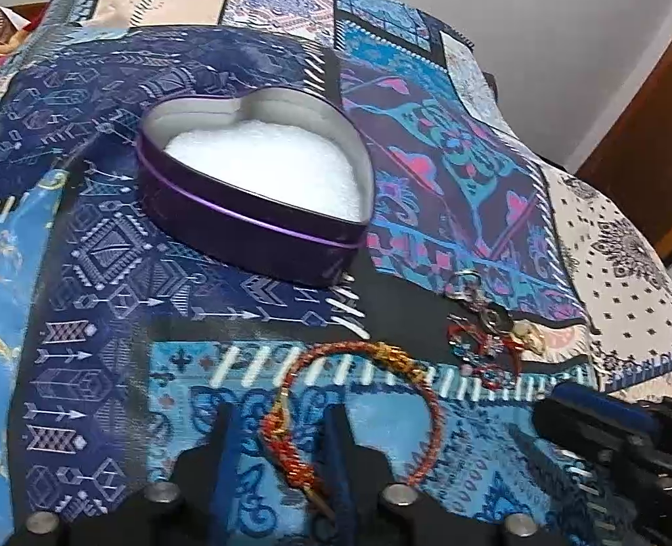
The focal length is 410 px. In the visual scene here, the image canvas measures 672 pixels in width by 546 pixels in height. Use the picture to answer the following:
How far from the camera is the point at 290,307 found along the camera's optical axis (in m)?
0.15

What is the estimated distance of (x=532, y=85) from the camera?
5.334 feet

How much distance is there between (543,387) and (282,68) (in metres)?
0.25

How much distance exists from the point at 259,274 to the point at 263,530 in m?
0.09

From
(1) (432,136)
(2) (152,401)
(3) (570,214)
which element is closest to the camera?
(2) (152,401)

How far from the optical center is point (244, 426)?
11.0 cm

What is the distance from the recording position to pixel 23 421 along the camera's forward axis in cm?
9.5

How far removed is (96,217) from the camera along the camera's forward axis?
0.14 metres

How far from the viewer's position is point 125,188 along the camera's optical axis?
157 mm

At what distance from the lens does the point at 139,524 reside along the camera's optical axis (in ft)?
0.19

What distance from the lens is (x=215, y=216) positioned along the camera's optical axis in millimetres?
135

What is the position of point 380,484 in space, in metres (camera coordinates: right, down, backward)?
(0.011, 0.046, -0.081)

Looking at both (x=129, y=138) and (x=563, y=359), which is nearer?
(x=129, y=138)

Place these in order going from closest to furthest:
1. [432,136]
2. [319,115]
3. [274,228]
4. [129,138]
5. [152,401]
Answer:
1. [152,401]
2. [274,228]
3. [129,138]
4. [319,115]
5. [432,136]

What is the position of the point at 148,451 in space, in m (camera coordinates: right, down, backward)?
(-0.054, 0.052, -0.101)

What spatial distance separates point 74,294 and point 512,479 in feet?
0.60

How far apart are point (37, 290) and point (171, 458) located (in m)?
0.08

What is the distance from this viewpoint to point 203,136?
15.9 cm

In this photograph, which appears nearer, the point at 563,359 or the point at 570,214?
the point at 563,359

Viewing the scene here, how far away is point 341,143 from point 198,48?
0.12 m

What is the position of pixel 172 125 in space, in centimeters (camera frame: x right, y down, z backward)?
(-6.6, -6.3, -15.1)

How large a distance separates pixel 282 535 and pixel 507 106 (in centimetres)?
205.5

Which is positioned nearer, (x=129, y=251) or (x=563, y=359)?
(x=129, y=251)
